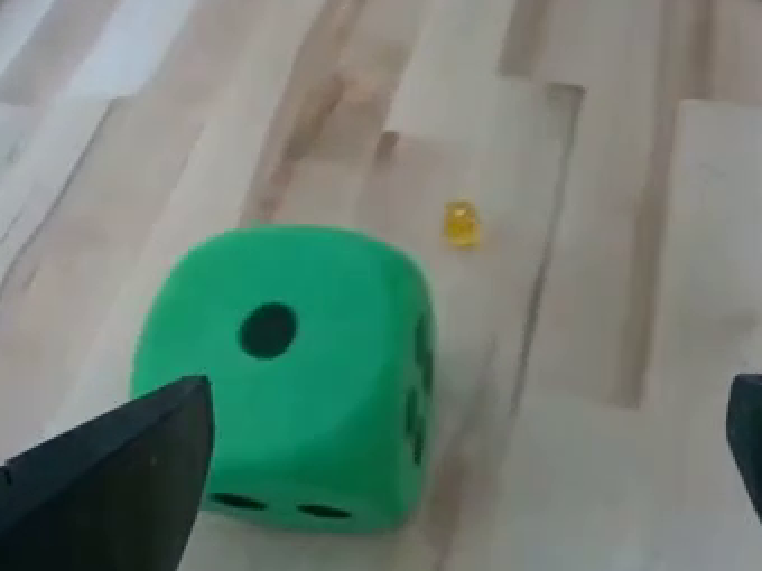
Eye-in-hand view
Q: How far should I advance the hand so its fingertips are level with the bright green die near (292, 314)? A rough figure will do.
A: 0.09 m
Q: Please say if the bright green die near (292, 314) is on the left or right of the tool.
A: Left
